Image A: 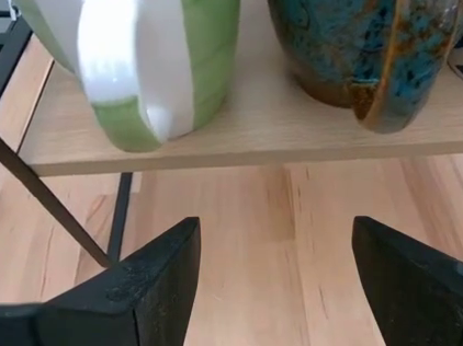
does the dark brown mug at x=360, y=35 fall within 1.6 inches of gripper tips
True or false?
False.
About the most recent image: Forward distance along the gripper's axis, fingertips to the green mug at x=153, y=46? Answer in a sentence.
Only counting the approach direction, the green mug at x=153, y=46 is forward of the fingertip plane by 1.2 inches.
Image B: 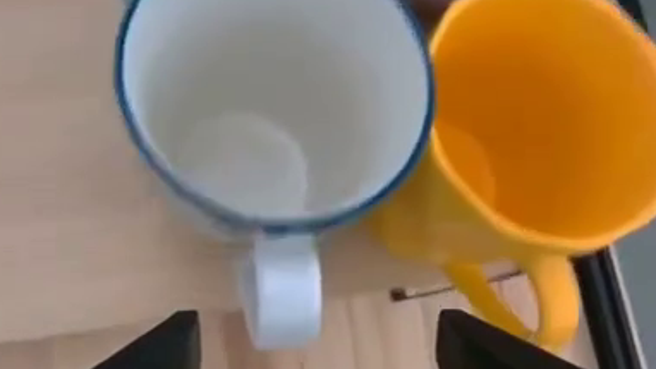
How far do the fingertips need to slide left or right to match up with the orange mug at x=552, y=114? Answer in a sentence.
The sideways correction needed to align the end effector with the orange mug at x=552, y=114 is 3.8 inches to the right.
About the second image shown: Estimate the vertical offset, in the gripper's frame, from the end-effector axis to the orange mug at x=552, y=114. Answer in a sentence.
In the gripper frame, the vertical correction needed to align with the orange mug at x=552, y=114 is 0.9 inches up.
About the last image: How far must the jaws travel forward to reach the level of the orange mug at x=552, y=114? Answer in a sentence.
Along the gripper's pointing direction, the orange mug at x=552, y=114 lies ahead of the fingertips by 4.8 inches.
